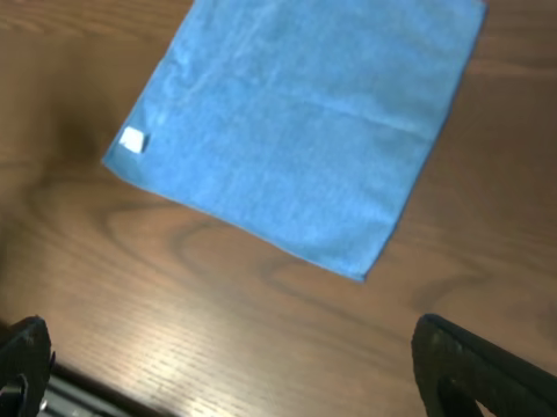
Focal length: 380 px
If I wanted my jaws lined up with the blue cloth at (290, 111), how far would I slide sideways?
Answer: Roughly 6.3 cm to the right.
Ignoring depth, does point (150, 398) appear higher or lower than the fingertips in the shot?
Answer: Point (150, 398) is lower in the shot.
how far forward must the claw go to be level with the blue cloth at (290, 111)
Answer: About 31.6 cm along the axis.
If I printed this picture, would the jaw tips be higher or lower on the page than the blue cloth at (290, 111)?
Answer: The jaw tips are lower in the picture.
